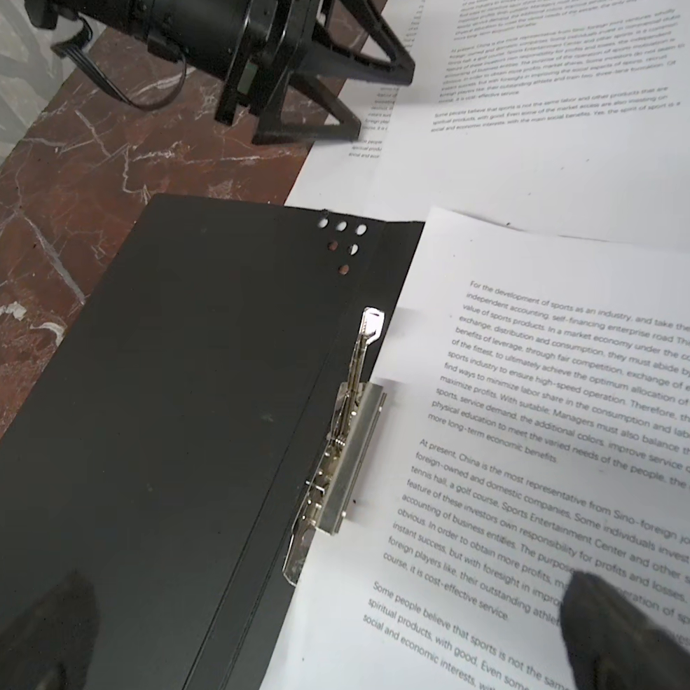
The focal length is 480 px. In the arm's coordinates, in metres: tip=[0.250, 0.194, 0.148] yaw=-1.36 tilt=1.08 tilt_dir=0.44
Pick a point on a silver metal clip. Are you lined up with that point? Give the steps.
Silver metal clip: pixel (362, 398)
Going straight down, the gripper lands at: (444, 620)
Gap right in the picture ≈ -0.023 m
Gap up in the picture ≈ 0.088 m
Picture right, in the arm's axes = (cos(yaw), sin(yaw)) = (cos(-1.36), sin(-1.36)) = (0.209, -0.978)
Picture up, in the arm's axes = (-sin(yaw), cos(yaw)) = (0.978, 0.209)
Move = gap right * picture right + gap up * picture up = -0.023 * (0.209, -0.978) + 0.088 * (0.978, 0.209) = (0.081, 0.041) m
New position = tip + move = (0.250, 0.194) + (0.081, 0.041) = (0.331, 0.235) m
Distance to move = sqrt(0.081^2 + 0.041^2) = 0.091 m
Lined up (within 0.02 m)? 0.091 >= 0.02, so no
